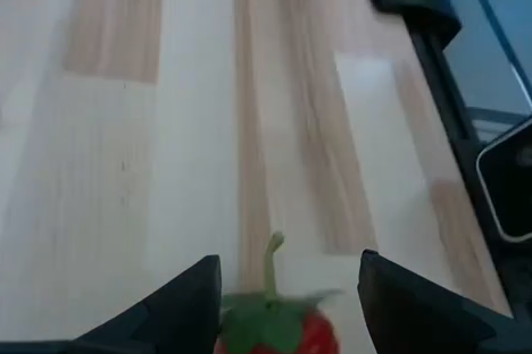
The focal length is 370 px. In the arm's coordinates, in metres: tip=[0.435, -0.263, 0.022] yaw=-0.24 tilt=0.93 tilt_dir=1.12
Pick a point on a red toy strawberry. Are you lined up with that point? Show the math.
Red toy strawberry: pixel (279, 344)
Spot straight below the gripper: (269, 289)
Offset right in the picture: about -0.003 m
Offset up in the picture: about -0.021 m
Picture right, in the arm's axes = (cos(yaw), sin(yaw)) = (cos(-0.24), sin(-0.24)) = (0.971, -0.238)
Picture up, in the arm's axes = (-sin(yaw), cos(yaw)) = (0.238, 0.971)
Move = offset right * picture right + offset up * picture up = -0.003 * (0.971, -0.238) + (-0.021) * (0.238, 0.971) = (-0.008, -0.020) m
Goal = tip + move = (0.435, -0.263) + (-0.008, -0.020) = (0.427, -0.283) m
Length of the move = sqrt((-0.008)^2 + (-0.020)^2) = 0.022 m
Lined up (within 0.02 m)? 0.022 >= 0.02, so no
